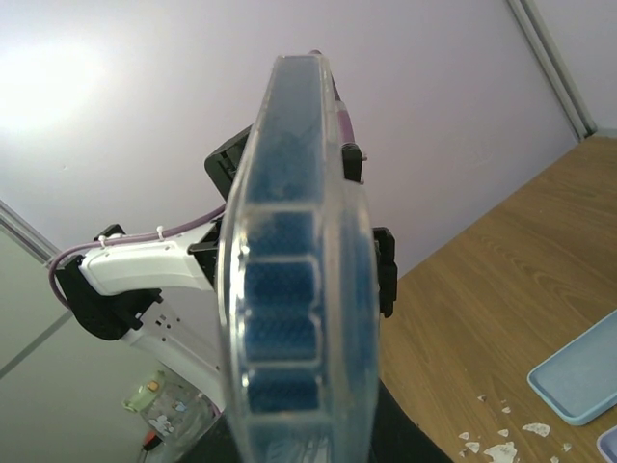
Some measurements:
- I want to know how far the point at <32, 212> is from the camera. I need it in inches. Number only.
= 29.9
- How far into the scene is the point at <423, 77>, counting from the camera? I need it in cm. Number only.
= 72.7
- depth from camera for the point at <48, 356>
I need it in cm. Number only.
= 89.7
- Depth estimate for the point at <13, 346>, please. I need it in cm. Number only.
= 87.9
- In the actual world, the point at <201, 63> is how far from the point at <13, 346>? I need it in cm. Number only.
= 78.8
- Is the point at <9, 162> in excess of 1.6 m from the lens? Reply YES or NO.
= NO
